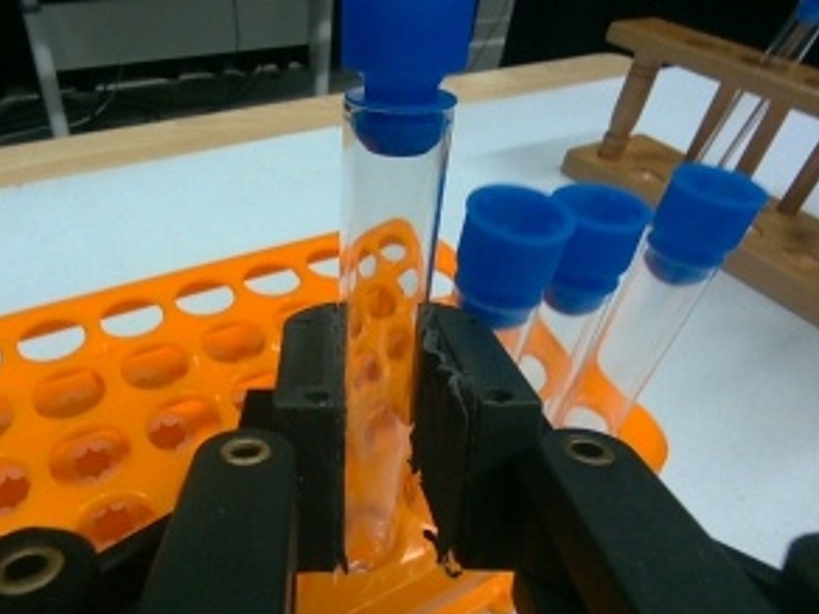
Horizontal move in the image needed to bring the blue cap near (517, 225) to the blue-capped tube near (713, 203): right.
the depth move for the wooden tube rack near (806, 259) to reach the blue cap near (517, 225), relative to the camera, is closer
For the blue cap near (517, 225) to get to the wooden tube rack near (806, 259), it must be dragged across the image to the right.
